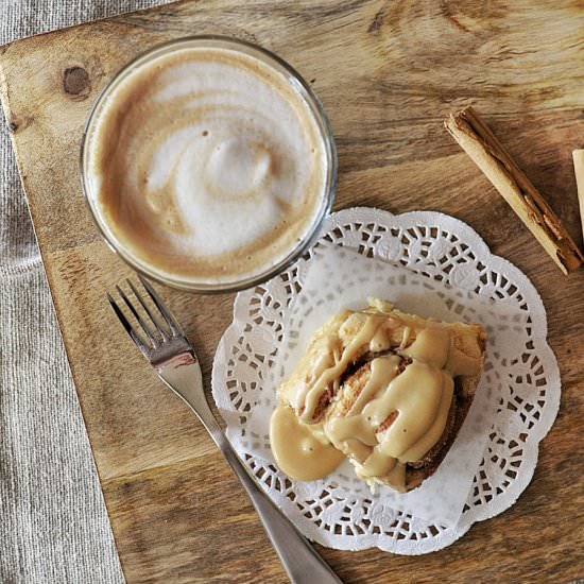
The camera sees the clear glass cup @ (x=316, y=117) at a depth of 48 cm.
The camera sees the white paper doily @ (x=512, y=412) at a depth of 52 cm.
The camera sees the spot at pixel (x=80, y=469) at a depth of 62 cm.
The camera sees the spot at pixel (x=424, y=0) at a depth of 52 cm.
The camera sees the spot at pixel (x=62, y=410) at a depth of 62 cm.
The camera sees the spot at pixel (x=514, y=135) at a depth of 52 cm.
